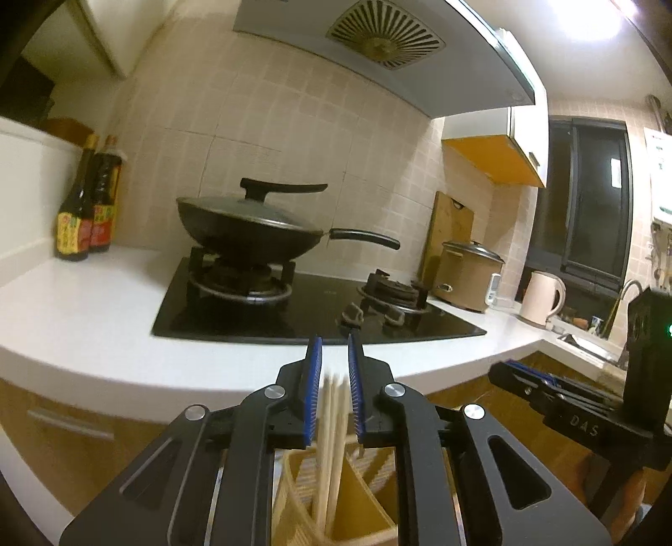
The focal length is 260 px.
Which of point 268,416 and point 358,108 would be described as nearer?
point 268,416

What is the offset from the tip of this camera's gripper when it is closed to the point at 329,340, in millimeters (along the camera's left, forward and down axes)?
(9, 235, 55)

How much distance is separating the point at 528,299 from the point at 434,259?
19.60 inches

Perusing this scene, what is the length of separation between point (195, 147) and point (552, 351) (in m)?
1.357

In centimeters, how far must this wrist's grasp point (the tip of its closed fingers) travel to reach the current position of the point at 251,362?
17.2

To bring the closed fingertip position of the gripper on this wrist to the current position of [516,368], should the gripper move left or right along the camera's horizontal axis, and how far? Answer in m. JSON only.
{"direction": "right", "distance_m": 0.135}

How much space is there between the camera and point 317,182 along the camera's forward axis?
0.803 meters

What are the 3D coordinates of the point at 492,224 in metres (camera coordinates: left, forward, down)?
(-0.893, 1.259, -0.311)

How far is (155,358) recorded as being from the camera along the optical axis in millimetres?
208

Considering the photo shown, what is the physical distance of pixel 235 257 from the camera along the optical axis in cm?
43.6

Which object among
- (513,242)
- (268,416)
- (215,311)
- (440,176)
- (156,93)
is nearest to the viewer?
(268,416)

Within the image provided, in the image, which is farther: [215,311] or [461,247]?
[461,247]

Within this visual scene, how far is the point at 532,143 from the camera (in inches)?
30.29

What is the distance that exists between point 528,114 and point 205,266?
52.83 inches

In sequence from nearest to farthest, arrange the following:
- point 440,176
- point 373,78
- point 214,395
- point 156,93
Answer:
point 214,395 < point 156,93 < point 373,78 < point 440,176

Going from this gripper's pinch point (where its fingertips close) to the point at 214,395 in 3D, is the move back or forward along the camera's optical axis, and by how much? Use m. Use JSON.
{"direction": "forward", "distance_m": 0.072}

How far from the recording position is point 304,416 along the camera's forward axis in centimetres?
6.9

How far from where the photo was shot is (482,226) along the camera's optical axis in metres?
1.272

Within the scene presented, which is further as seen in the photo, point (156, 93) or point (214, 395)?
point (156, 93)

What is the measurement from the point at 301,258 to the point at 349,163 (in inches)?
14.58

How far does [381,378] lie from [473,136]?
1.115m

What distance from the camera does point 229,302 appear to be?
0.404 metres

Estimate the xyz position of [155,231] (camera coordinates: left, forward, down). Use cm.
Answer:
(52.3, 60.8, -13.9)

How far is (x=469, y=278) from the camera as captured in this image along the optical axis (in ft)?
2.785

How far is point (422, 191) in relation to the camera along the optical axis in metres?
1.009

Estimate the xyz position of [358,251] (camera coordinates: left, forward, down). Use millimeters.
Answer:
(-84, 948, -102)

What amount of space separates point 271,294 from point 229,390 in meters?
0.280
